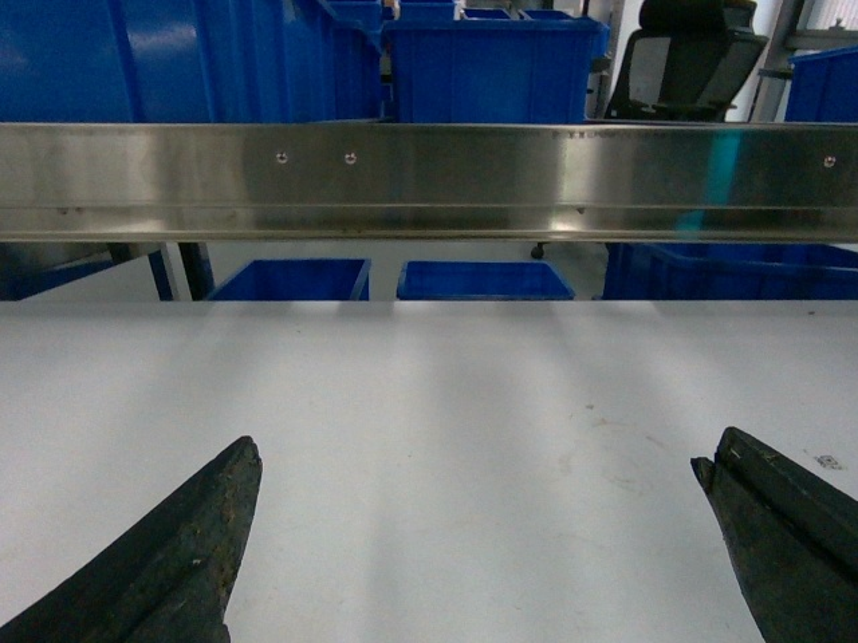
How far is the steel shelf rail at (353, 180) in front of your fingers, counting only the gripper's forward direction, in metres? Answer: 0.384
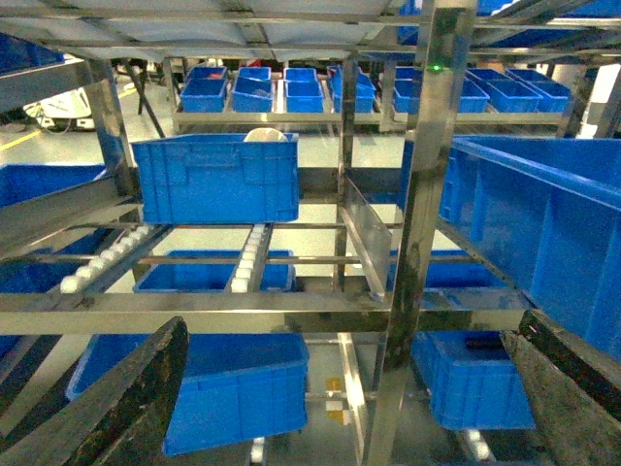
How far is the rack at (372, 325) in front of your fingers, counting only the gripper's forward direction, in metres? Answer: 0.299
